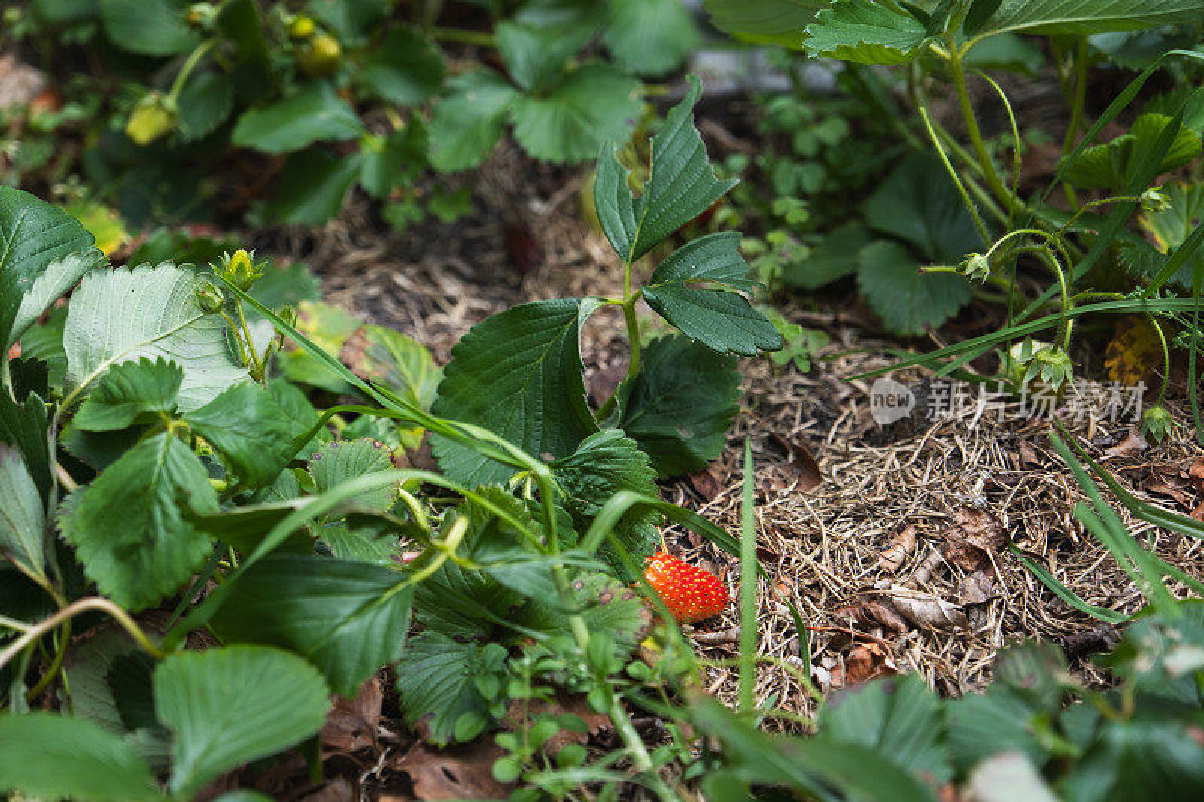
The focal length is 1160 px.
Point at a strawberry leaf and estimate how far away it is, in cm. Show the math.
Position in the image: (321, 614)
Edges: (228, 599), (407, 628)
Apparent size = sqrt((407 - 228)^2 + (628 - 599)^2) = 181 px
Real size: about 4.9 cm
Depth = focal length * real size / apparent size = 1160 * 4.9 / 181 = 31.4 cm
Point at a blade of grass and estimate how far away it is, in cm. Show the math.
Position in the image: (747, 587)
Edges: (747, 440), (750, 713)
Apparent size = sqrt((750 - 747)^2 + (713 - 440)^2) = 273 px
Real size: about 7.5 cm
Depth = focal length * real size / apparent size = 1160 * 7.5 / 273 = 31.9 cm
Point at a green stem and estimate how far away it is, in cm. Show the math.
Position in the image: (974, 128)
Edges: (947, 36), (1010, 212)
Apparent size = sqrt((1010 - 947)^2 + (212 - 36)^2) = 187 px
Real size: about 6.9 cm
Depth = focal length * real size / apparent size = 1160 * 6.9 / 187 = 42.8 cm
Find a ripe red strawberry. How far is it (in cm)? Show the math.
Position in the image: (685, 589)
Edges: (647, 563), (721, 611)
Apparent size = sqrt((721 - 647)^2 + (611 - 563)^2) = 88 px
Real size: about 2.8 cm
Depth = focal length * real size / apparent size = 1160 * 2.8 / 88 = 36.9 cm
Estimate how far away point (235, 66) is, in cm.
56.4
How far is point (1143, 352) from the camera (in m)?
0.42
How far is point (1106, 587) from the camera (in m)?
0.37
